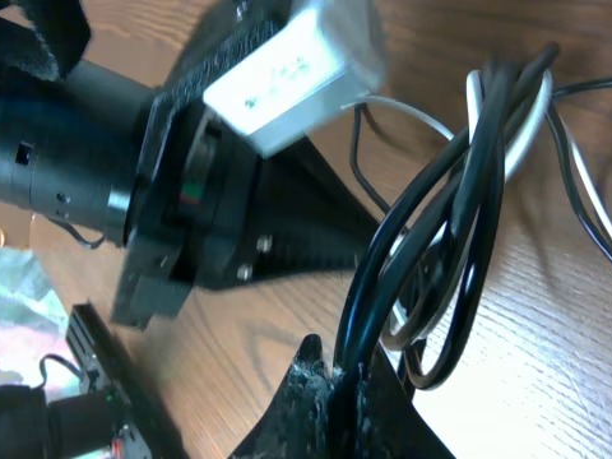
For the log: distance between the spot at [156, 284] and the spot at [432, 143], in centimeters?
19.2 centimeters
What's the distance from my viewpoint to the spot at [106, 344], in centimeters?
55.9 centimeters
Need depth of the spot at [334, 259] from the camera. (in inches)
6.7 inches
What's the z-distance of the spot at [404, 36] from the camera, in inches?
10.7 inches
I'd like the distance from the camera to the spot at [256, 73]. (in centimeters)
9.3 centimeters
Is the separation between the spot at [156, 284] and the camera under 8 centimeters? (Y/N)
N
